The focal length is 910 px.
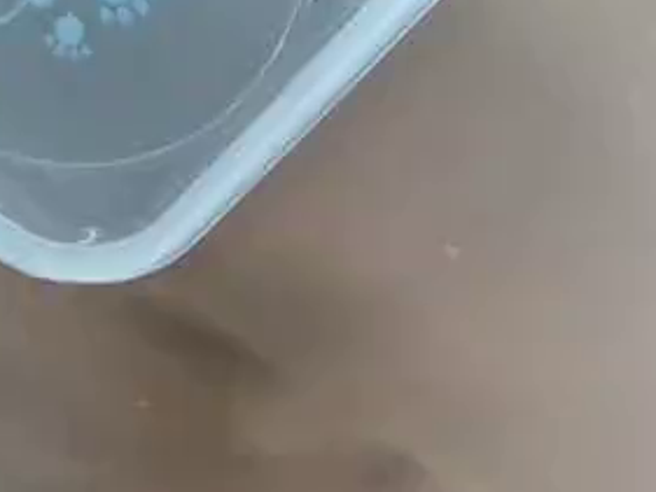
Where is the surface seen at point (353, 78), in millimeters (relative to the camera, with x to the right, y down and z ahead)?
(5, -32, 182)

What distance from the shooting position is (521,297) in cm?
21.4

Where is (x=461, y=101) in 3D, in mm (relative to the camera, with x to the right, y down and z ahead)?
(26, -29, 189)

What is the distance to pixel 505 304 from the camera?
21.5 centimetres

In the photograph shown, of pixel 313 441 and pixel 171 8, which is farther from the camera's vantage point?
pixel 313 441

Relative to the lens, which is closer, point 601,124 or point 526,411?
point 601,124

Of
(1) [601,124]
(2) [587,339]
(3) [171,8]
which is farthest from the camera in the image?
(2) [587,339]

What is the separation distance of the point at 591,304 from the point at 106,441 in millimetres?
123

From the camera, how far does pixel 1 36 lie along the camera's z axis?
0.171 metres

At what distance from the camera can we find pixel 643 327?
8.74 inches

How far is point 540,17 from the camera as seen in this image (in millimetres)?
182

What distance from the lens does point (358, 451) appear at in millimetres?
233

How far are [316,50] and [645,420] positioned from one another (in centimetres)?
13.2

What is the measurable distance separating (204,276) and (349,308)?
0.113 ft

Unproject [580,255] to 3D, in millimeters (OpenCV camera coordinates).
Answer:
(56, 3, 210)

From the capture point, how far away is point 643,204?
0.672 ft

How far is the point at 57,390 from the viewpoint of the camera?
21.3 centimetres

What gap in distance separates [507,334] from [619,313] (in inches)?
1.04

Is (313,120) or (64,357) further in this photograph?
(64,357)

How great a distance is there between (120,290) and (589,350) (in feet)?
0.373

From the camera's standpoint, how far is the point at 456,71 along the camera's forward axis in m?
0.185

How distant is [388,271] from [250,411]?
0.166 feet

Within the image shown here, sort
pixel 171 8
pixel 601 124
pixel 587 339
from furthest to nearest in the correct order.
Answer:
pixel 587 339 → pixel 601 124 → pixel 171 8
